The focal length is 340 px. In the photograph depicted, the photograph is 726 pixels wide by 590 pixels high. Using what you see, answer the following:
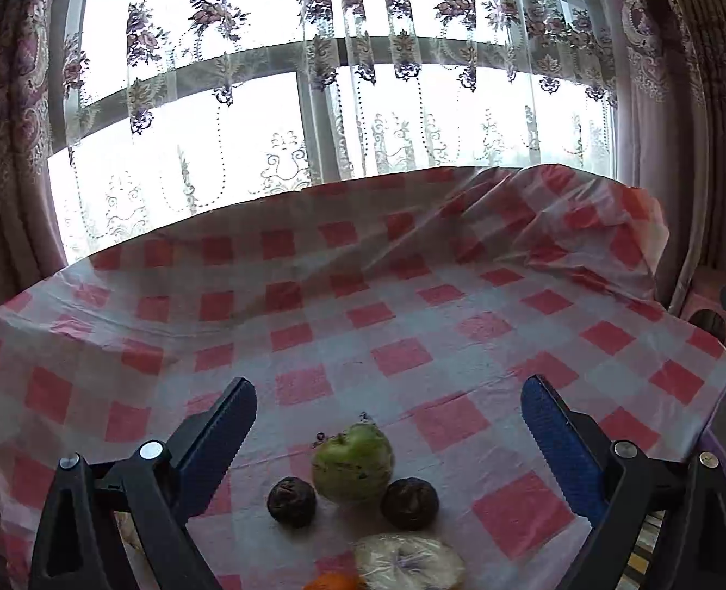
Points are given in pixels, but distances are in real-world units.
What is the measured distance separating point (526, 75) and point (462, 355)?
2.722ft

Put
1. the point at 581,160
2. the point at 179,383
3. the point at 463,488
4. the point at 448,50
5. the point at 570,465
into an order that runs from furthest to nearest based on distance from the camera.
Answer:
the point at 581,160 → the point at 448,50 → the point at 179,383 → the point at 463,488 → the point at 570,465

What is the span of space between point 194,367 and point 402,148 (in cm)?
59.7

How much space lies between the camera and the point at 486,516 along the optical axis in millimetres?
180

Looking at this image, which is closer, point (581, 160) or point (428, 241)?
point (428, 241)

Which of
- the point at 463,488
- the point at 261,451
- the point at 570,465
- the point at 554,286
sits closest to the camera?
the point at 570,465

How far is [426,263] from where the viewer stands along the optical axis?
593 millimetres

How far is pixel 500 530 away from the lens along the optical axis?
0.550 ft

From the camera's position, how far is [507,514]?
0.581 ft

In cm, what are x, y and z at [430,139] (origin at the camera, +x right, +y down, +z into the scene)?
(14.9, -35.4, 69.3)

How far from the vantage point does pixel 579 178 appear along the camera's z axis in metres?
0.415

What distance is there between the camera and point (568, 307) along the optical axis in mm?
393

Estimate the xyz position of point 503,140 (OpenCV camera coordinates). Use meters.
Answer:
(0.357, -0.403, 0.747)

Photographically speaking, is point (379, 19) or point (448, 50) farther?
point (448, 50)

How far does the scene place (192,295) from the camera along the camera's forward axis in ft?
1.652

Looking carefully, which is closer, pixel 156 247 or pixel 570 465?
pixel 570 465

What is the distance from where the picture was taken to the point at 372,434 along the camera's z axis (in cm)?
20.6

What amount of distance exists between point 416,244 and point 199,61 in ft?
1.971

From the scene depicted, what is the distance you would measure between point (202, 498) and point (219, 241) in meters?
0.553

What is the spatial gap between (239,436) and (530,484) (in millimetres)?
210

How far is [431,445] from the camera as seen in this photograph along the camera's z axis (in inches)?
9.85

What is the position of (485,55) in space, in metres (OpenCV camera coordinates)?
(0.306, -0.624, 0.665)

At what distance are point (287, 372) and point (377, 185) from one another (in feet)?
1.337
